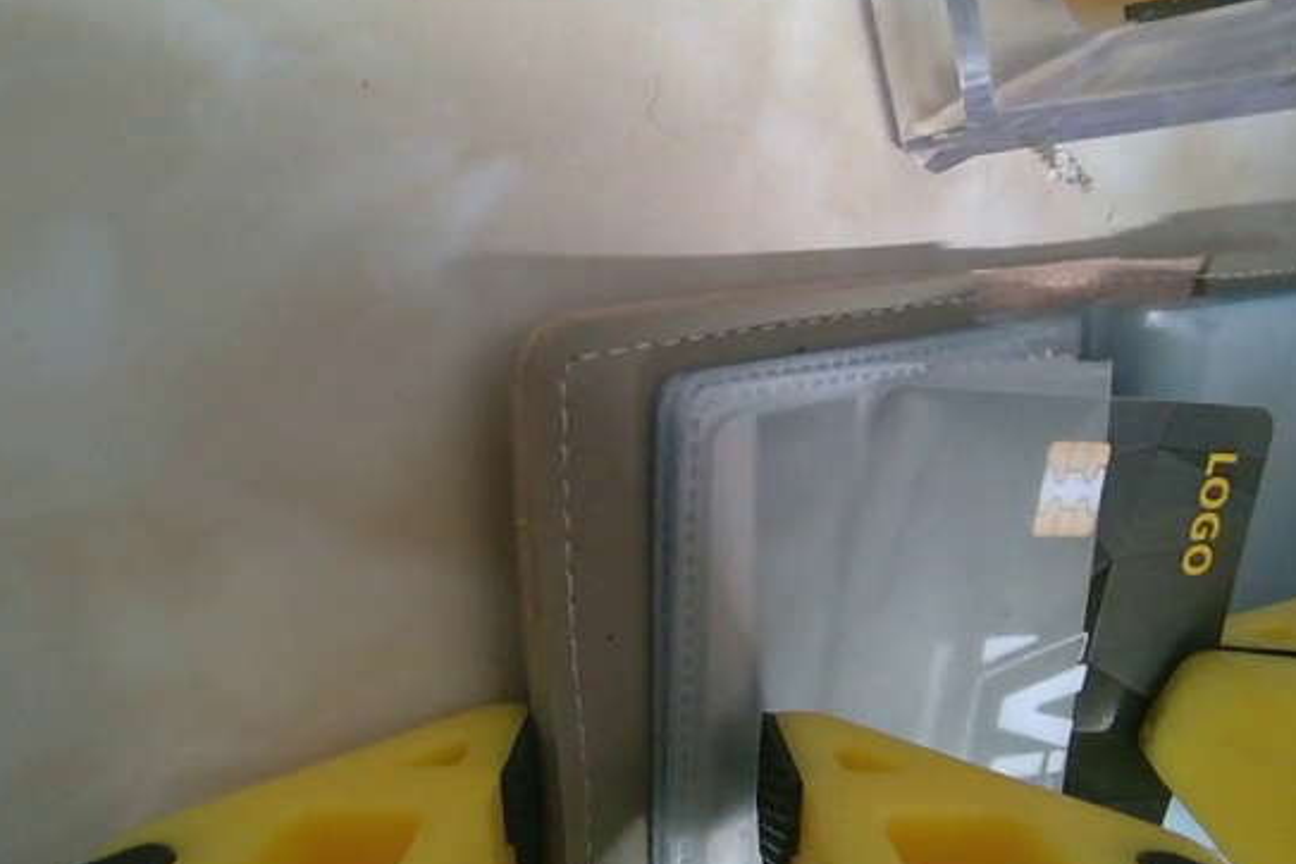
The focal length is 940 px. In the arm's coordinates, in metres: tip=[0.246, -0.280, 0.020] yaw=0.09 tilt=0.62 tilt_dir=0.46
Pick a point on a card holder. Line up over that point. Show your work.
Card holder: at (590, 547)
Going straight down, the gripper lands at: (653, 754)
Error right in the image ≈ -0.009 m
Error up in the image ≈ 0.025 m
Image right, in the arm's axes = (cos(yaw), sin(yaw)) = (cos(0.09), sin(0.09)) = (0.996, 0.090)
Image up, in the arm's axes = (-sin(yaw), cos(yaw)) = (-0.090, 0.996)
Move = error right × image right + error up × image up = -0.009 × (0.996, 0.090) + 0.025 × (-0.090, 0.996) = (-0.011, 0.024) m
New position = tip + move = (0.246, -0.280) + (-0.011, 0.024) = (0.235, -0.256) m
Distance to move = √((-0.011)² + 0.024²) = 0.026 m
Already lined up (within 0.02 m)? 0.026 ≥ 0.02, so no
